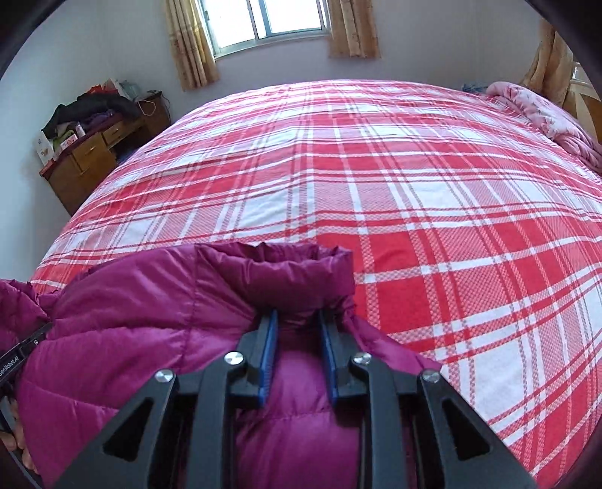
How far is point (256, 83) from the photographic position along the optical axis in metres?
1.492

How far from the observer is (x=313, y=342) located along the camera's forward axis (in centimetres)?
10.9

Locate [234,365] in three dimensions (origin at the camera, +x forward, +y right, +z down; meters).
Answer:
(0.072, -0.020, 0.037)

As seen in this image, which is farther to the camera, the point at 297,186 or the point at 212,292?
the point at 297,186

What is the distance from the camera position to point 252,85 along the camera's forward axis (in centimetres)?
150.8

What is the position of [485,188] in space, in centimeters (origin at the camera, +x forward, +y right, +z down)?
(17.4, 20.6, -7.4)

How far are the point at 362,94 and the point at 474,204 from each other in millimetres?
526

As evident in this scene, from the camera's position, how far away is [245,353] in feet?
0.266

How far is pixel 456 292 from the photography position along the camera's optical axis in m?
0.117

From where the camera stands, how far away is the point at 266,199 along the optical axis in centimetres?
21.0

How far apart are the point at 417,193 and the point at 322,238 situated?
102 millimetres

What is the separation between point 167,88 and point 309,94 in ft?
6.098

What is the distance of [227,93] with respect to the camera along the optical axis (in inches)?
61.44

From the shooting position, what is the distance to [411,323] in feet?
0.369

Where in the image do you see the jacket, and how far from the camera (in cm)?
(285,256), 12.2 cm

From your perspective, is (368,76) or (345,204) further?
(368,76)

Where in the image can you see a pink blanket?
[542,112]

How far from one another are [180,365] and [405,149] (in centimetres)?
30.5

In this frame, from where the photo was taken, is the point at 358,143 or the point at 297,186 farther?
the point at 358,143
